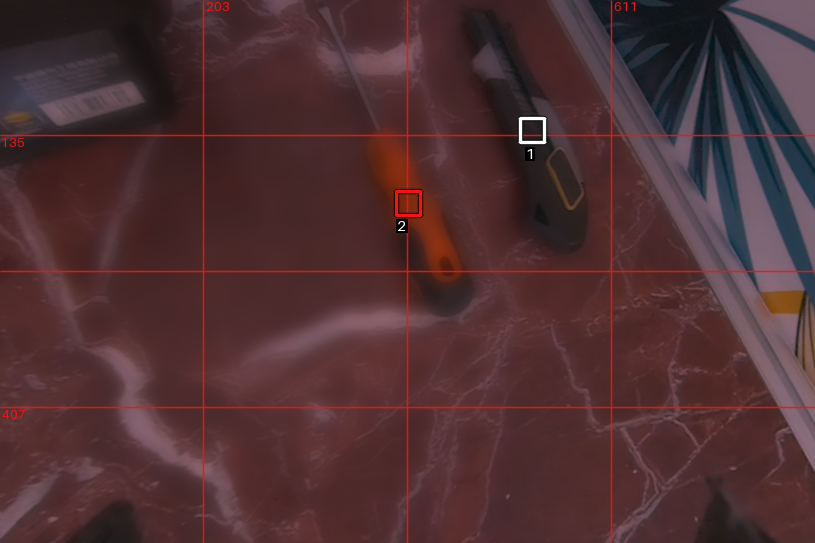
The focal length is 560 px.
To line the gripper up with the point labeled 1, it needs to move 2.6 inches right.
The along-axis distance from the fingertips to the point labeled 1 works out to 9.8 inches.
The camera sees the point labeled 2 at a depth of 11.5 inches.
